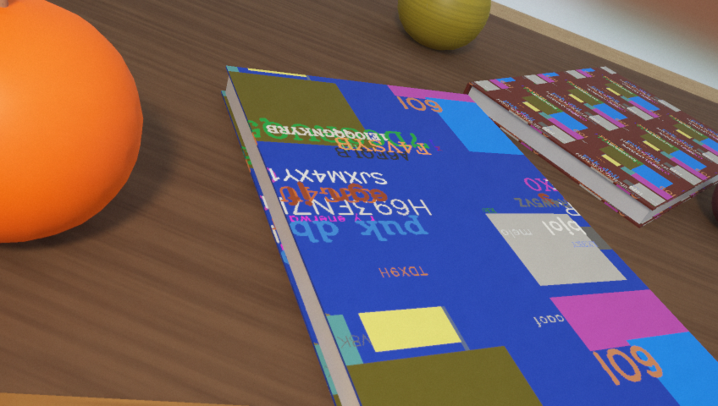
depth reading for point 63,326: 15 centimeters
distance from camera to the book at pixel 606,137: 34 centimeters
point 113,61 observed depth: 16 centimeters
